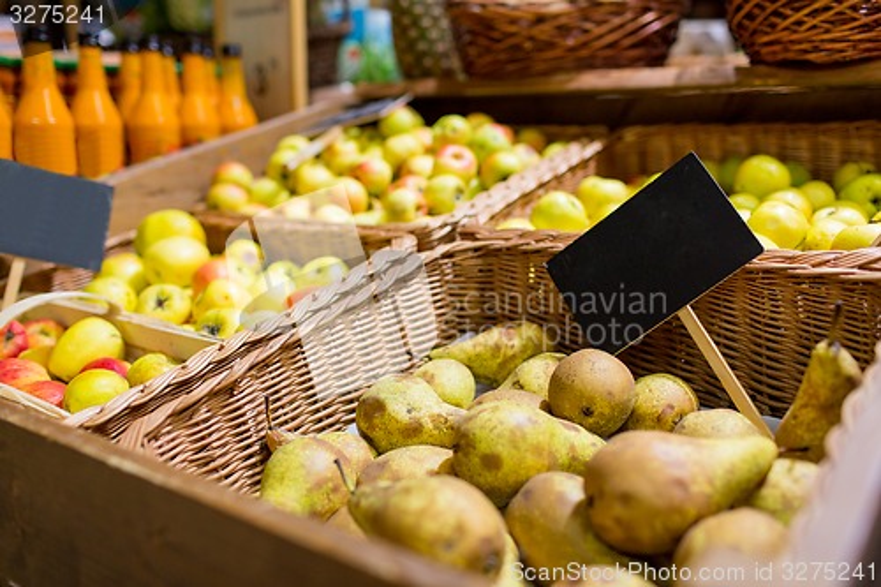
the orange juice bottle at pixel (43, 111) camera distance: 1.8 m
